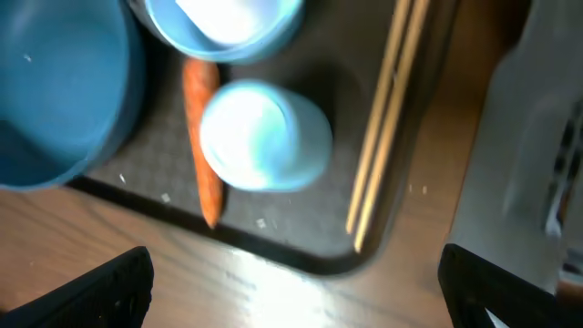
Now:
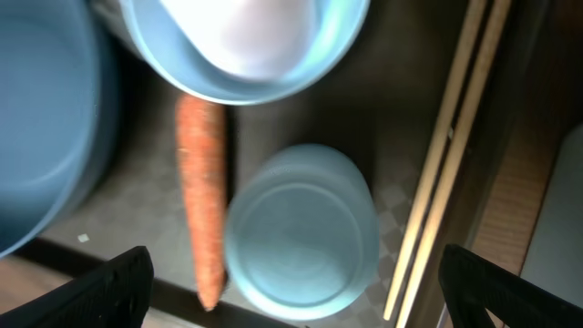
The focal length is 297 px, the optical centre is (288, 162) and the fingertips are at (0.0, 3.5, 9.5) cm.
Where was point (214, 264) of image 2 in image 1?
[213, 187]
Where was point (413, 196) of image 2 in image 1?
[364, 128]
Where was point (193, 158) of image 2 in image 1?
[195, 107]
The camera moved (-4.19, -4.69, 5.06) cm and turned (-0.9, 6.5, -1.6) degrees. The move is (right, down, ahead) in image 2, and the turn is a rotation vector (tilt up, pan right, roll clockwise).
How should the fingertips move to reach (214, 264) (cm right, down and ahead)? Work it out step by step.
In image 1: (213, 187)
Lens distortion: small
With the camera's turn undone = (213, 187) rotated by (0.9, -6.5, 1.6) degrees = (175, 180)
Shift in y = 180 − 264 = -84 px
Pixels from centre = 180 − 162 = 18 px
Depth = (focal length × move down − pixels from centre × move ahead) ÷ shift = (297 × (-4.69) − 18 × 5.06) ÷ (-84) = (-1392.93 − 91.08) ÷ (-84) = -1484.01 ÷ (-84) = 17.7 cm
Right of the camera = (x − centre x) × depth ÷ focal length = (214 − 288) × 17.7 ÷ 297 = -4.4 cm
Down from the camera = (y − centre y) × depth ÷ focal length = (264 − 162) × 17.7 ÷ 297 = 6.1 cm
Offset = (right, down, depth) − fingertips = (-4.4, 6.1, 17.7) − (0.0, 3.5, 9.5) = (-4.4, 2.6, 8.2) cm
If I closed now, would that point be between the fingertips? no
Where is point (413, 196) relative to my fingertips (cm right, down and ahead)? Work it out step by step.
In image 1: (364, 128)
Lens distortion: small
With the camera's turn undone = (364, 128) rotated by (0.9, -6.5, 1.6) degrees = (330, 126)
Shift in x = 330 − 413 = -83 px
Pixels from centre = 330 − 288 = 42 px
Depth = (focal length × move right − pixels from centre × move ahead) ÷ shift = (297 × (-4.19) − 42 × 5.06) ÷ (-83) = (-1244.43 − 212.52) ÷ (-83) = -1456.95 ÷ (-83) = 17.6 cm
Right of the camera = (x − centre x) × depth ÷ focal length = (413 − 288) × 17.6 ÷ 297 = 7.4 cm
Down from the camera = (y − centre y) × depth ÷ focal length = (196 − 162) × 17.6 ÷ 297 = 2.0 cm
Offset = (right, down, depth) − fingertips = (7.4, 2.0, 17.6) − (0.0, 3.5, 9.5) = (7.4, -1.5, 8.1) cm
If I closed now, would that point be between the fingertips? no
